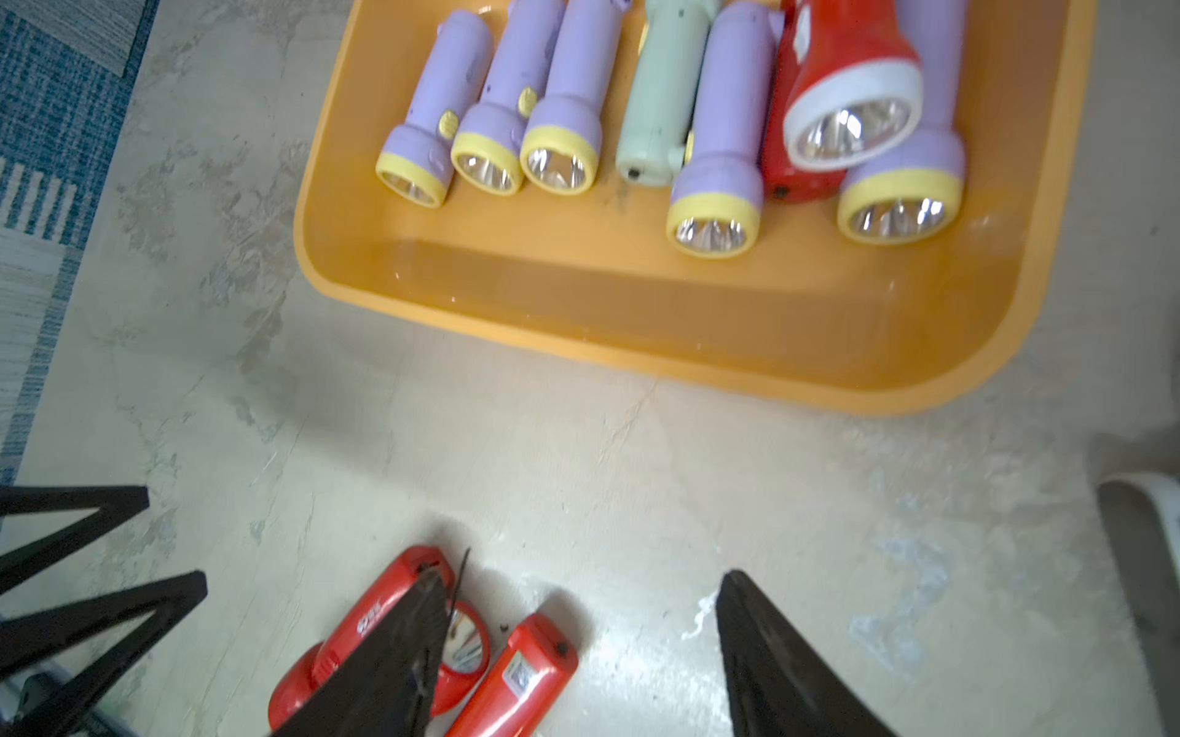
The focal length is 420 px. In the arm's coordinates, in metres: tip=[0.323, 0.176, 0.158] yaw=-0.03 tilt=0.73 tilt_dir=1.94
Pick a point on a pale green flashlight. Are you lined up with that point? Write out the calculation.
Pale green flashlight: at (649, 159)
Where the gripper would land if lowered vertically: (669, 515)
Error right in the picture ≈ 0.000 m
Error up in the picture ≈ 0.176 m
Picture right, in the arm's axes = (cos(yaw), sin(yaw)) = (cos(-0.03), sin(-0.03)) = (1.000, -0.030)
Picture up, in the arm's axes = (-sin(yaw), cos(yaw)) = (0.030, 1.000)
Move = error right · picture right + error up · picture up = 0.000 · (1.000, -0.030) + 0.176 · (0.030, 1.000) = (0.005, 0.176) m
Goal = tip + move = (0.323, 0.176) + (0.005, 0.176) = (0.328, 0.352) m
Length of the move = √(0.005² + 0.176²) = 0.176 m
Lined up (within 0.02 m)? 0.176 ≥ 0.02, so no
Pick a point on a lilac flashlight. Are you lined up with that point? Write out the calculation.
Lilac flashlight: at (415, 170)
Where the gripper would land if lowered vertically: (669, 515)
Error right in the picture ≈ -0.151 m
Error up in the picture ≈ 0.199 m
Picture right, in the arm's axes = (cos(yaw), sin(yaw)) = (cos(-0.03), sin(-0.03)) = (1.000, -0.030)
Picture up, in the arm's axes = (-sin(yaw), cos(yaw)) = (0.030, 1.000)
Move = error right · picture right + error up · picture up = -0.151 · (1.000, -0.030) + 0.199 · (0.030, 1.000) = (-0.145, 0.204) m
Goal = tip + move = (0.323, 0.176) + (-0.145, 0.204) = (0.178, 0.380) m
Length of the move = √((-0.145)² + 0.204²) = 0.250 m
Lined up (within 0.02 m)? 0.250 ≥ 0.02, so no
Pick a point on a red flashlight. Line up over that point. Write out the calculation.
Red flashlight: at (534, 669)
Where the gripper would land if lowered vertically: (669, 515)
Error right in the picture ≈ -0.067 m
Error up in the picture ≈ -0.071 m
Picture right, in the arm's axes = (cos(yaw), sin(yaw)) = (cos(-0.03), sin(-0.03)) = (1.000, -0.030)
Picture up, in the arm's axes = (-sin(yaw), cos(yaw)) = (0.030, 1.000)
Move = error right · picture right + error up · picture up = -0.067 · (1.000, -0.030) + (-0.071) · (0.030, 1.000) = (-0.069, -0.069) m
Goal = tip + move = (0.323, 0.176) + (-0.069, -0.069) = (0.254, 0.107) m
Length of the move = √((-0.069)² + (-0.069)²) = 0.098 m
Lined up already (within 0.02 m)? 0.098 ≥ 0.02, so no
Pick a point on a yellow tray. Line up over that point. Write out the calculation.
Yellow tray: at (821, 320)
Where the gripper would land if lowered vertically: (669, 515)
Error right in the picture ≈ 0.082 m
Error up in the picture ≈ 0.096 m
Picture right, in the arm's axes = (cos(yaw), sin(yaw)) = (cos(-0.03), sin(-0.03)) = (1.000, -0.030)
Picture up, in the arm's axes = (-sin(yaw), cos(yaw)) = (0.030, 1.000)
Move = error right · picture right + error up · picture up = 0.082 · (1.000, -0.030) + 0.096 · (0.030, 1.000) = (0.085, 0.094) m
Goal = tip + move = (0.323, 0.176) + (0.085, 0.094) = (0.408, 0.270) m
Length of the move = √(0.085² + 0.094²) = 0.127 m
Lined up already (within 0.02 m)? 0.127 ≥ 0.02, so no
